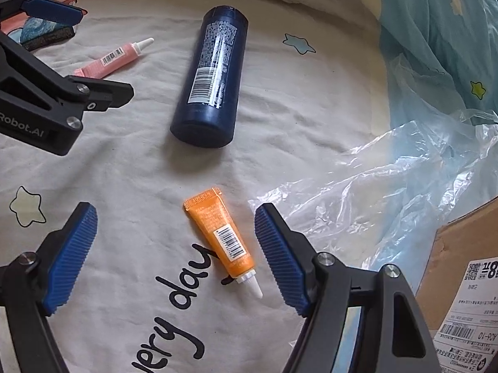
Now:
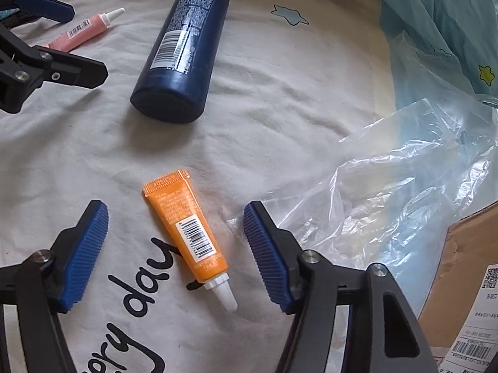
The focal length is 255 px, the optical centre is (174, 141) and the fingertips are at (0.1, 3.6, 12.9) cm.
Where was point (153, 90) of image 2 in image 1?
[192, 122]
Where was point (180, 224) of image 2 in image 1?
[217, 232]
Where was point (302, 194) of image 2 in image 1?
[313, 205]
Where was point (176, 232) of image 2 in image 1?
[214, 239]
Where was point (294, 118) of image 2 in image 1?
[304, 142]
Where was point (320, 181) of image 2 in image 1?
[329, 193]
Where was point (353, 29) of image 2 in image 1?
[354, 54]
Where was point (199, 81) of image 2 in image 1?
[228, 113]
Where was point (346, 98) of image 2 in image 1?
[347, 121]
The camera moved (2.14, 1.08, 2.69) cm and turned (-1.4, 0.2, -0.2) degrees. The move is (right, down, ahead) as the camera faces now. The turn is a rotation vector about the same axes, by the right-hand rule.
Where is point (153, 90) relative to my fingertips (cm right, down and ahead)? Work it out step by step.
Match in image 1: (192, 122)
Lens distortion: small
Without the rotation = (192, 122) rotated by (1.4, -0.2, 0.2) degrees = (191, 116)
Parallax in x = 191 - 153 = 38 px
Pixels from centre = 191 - 174 = 17 px
Depth = (focal length · move right - pixels from centre · move ahead) / parallax = (255 · 2.14 - 17 · 2.69) / 38 = (545.7 - 45.73) / 38 = 499.97 / 38 = 13.2 cm
Right of the camera = (x - centre x) · depth / focal length = (153 - 174) · 13.2 / 255 = -1.1 cm
Down from the camera = (y - centre y) · depth / focal length = (90 - 141) · 13.2 / 255 = -2.6 cm
Offset = (right, down, depth) - fingertips = (-1.1, -2.6, 13.2) - (0.1, 3.6, 12.9) = (-1.2, -6.2, 0.3) cm
If I closed now, would that point be between the fingertips? no
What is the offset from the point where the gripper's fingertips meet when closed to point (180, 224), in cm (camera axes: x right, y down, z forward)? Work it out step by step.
Match in image 1: (217, 232)
Lens distortion: too large to triangulate
Depth by eye ≈ 11.4 cm
Right of the camera ≈ 0.3 cm
Down from the camera ≈ 3.9 cm
Offset = (right, down, depth) - fingertips = (0.3, 3.9, 11.4) - (0.1, 3.6, 12.9) = (0.2, 0.3, -1.5) cm
If I closed now, would that point be between the fingertips? yes
